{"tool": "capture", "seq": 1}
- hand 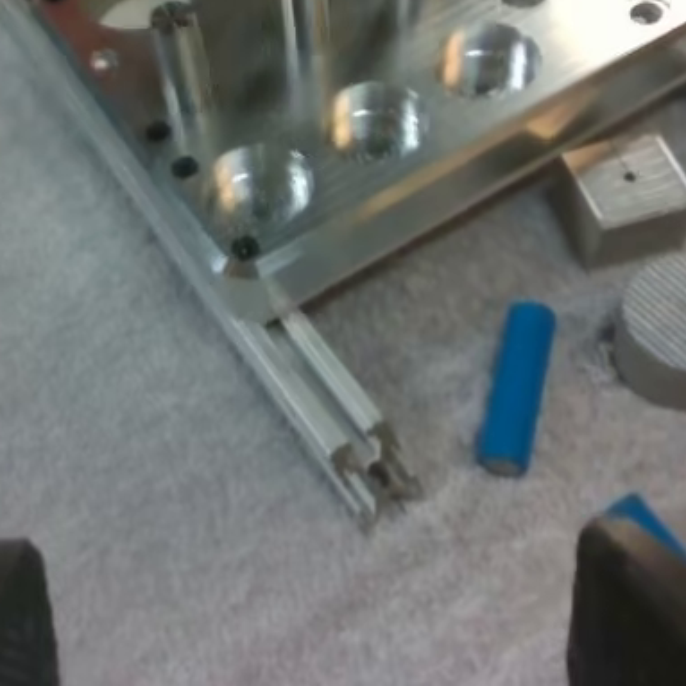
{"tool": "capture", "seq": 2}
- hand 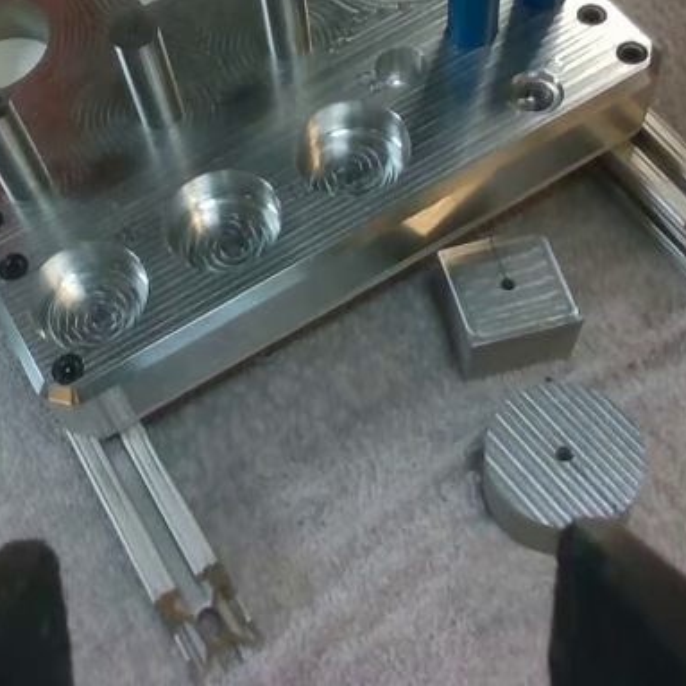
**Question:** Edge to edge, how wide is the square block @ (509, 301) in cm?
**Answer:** 4.3 cm

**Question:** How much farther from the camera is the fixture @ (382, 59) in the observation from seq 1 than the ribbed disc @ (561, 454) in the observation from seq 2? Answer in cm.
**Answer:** 8.3 cm

